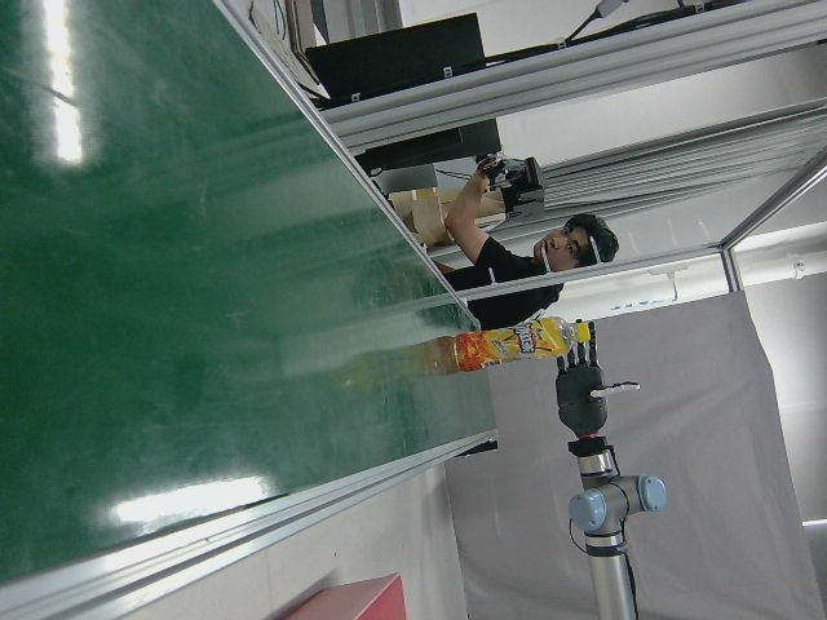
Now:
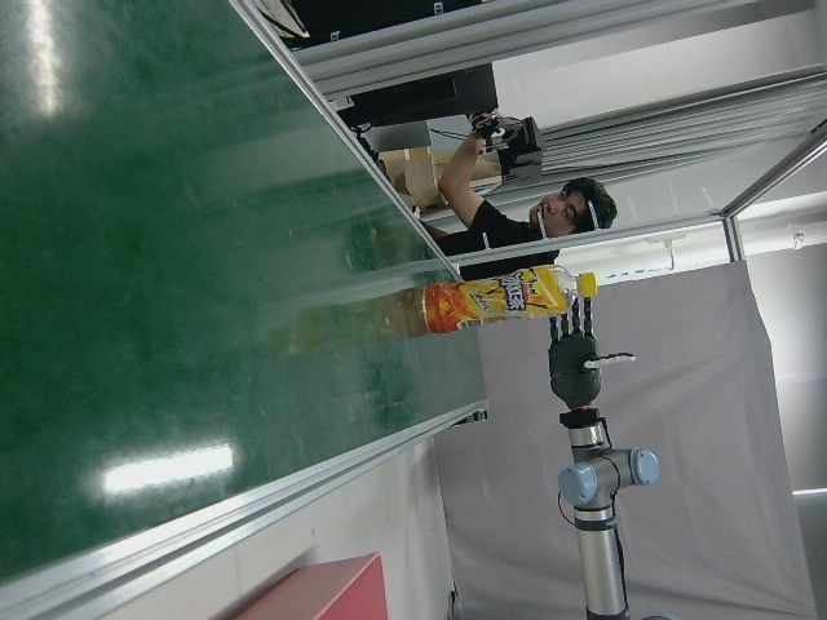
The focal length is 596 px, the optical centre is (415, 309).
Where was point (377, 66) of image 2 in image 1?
[394, 123]
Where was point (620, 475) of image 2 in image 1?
[629, 502]
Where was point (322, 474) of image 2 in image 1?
[360, 483]
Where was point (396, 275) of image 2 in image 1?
[406, 311]
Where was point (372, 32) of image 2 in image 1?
[389, 94]
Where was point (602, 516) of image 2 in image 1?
[613, 541]
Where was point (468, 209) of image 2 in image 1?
[474, 246]
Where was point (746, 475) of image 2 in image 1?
[753, 502]
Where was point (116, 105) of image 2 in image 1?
[217, 183]
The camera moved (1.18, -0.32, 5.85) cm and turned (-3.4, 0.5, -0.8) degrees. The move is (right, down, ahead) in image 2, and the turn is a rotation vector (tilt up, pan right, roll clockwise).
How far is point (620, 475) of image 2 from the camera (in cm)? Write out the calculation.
In image 1: (629, 502)
Lens distortion: small
With the camera's turn undone = (629, 502) rotated by (3.4, -0.5, 0.8) degrees = (617, 466)
Shift in y = 466 - 475 = -9 px, too small to triangulate
Estimated depth ~ 121.2 cm
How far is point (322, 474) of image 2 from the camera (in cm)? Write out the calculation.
In image 1: (360, 483)
Lens distortion: small
With the camera's turn undone = (360, 483) rotated by (3.4, -0.5, 0.8) degrees = (353, 445)
Shift in x = 353 - 322 = 31 px
Pixels from centre = 353 - 415 = -62 px
Depth = (focal length * move right - pixels from centre * move ahead) / shift = (596 * 1.18 - (-62) * 5.85) / 31 = (703.28 - (-362.7)) / 31 = 1065.98 / 31 = 34.4 cm
